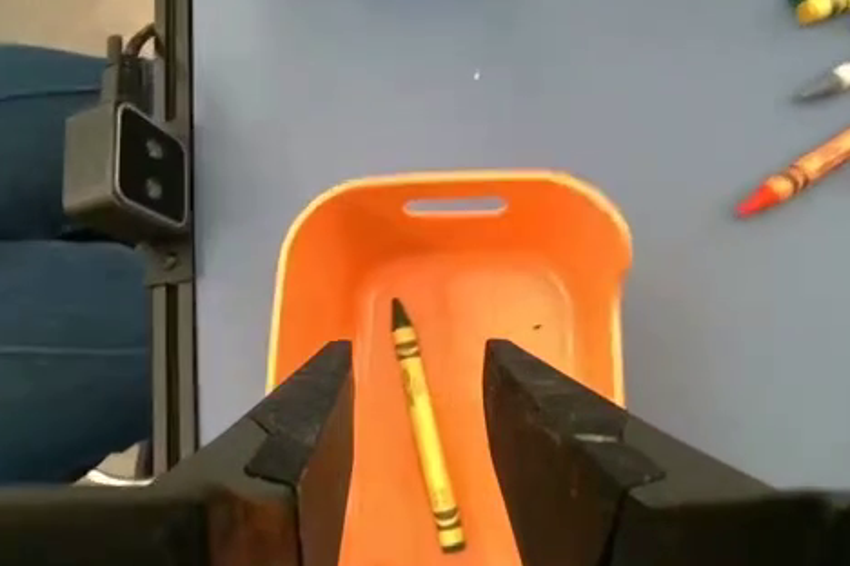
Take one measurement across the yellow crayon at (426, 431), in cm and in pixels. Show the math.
Actual size ≈ 9.1 cm
Edge pixels: (395, 299), (454, 550)
Size in pixels = √((454 − 395)² + (550 − 299)²) = 258 px
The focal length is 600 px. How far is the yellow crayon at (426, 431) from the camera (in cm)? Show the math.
Distance from the camera = focal length × actual size ÷ size in pixels = 600 × 9.1 ÷ 258 = 21.2 cm
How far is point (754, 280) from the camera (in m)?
0.20
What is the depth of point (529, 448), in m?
0.09
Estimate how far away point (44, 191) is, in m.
0.51
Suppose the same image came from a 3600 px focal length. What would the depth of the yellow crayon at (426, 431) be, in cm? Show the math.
Distance from the camera = focal length × actual size ÷ size in pixels = 3600 × 9.1 ÷ 258 = 127.0 cm
